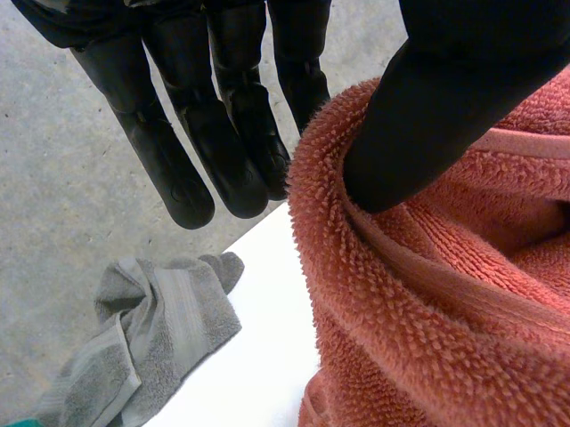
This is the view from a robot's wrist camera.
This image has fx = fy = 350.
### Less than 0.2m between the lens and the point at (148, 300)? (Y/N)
N

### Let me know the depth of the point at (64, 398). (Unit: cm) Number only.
38.9

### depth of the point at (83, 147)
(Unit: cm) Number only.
55.4

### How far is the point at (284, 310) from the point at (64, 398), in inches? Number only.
10.5

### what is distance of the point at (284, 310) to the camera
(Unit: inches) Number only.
15.1

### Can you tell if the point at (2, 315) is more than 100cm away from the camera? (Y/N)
N

